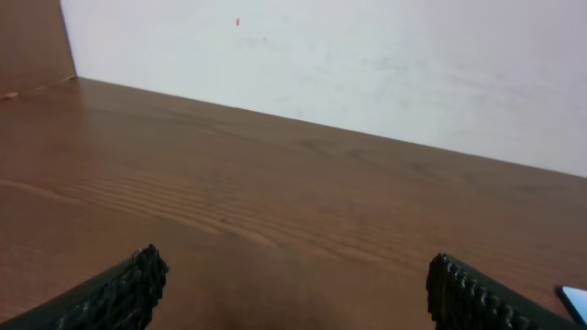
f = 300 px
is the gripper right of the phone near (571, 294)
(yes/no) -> No
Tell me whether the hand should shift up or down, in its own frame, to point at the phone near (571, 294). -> Move the gripper down.
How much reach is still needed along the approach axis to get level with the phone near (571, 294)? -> It's 6.2 inches.
